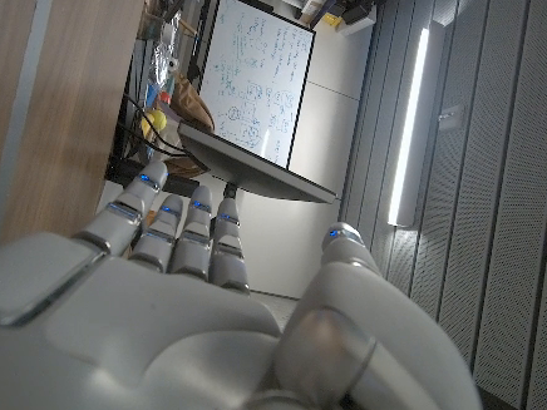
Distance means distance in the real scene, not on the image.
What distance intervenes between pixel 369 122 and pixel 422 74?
0.611 m

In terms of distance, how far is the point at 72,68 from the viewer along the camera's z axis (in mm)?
252

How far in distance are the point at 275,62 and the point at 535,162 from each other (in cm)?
162.0

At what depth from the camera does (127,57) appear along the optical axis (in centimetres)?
41.8

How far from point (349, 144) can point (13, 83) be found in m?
2.688

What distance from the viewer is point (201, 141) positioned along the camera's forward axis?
548mm

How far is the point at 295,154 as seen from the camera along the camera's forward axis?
2520mm

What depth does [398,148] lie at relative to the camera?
212.3cm

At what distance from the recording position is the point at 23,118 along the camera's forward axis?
193 mm

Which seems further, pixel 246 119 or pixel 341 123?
pixel 341 123

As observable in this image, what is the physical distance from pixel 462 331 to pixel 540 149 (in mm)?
835

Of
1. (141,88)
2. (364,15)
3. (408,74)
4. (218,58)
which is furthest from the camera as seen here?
(364,15)

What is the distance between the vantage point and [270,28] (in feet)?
7.075

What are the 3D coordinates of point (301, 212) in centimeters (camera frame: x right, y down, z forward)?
(23.5, 6.2, 249.6)

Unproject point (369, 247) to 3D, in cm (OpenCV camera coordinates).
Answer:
(69.9, 29.4, 215.5)

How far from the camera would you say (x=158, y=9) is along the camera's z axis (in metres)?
0.658

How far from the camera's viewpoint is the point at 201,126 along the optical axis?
49.89 inches

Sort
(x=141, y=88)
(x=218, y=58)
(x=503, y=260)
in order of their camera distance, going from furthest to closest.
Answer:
(x=218, y=58), (x=503, y=260), (x=141, y=88)

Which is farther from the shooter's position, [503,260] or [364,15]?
[364,15]

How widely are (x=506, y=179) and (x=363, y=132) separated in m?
1.255

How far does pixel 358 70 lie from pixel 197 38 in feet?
5.083

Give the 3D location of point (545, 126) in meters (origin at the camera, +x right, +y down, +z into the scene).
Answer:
(1.172, -0.318, 1.354)

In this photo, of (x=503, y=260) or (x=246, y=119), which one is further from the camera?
(x=246, y=119)
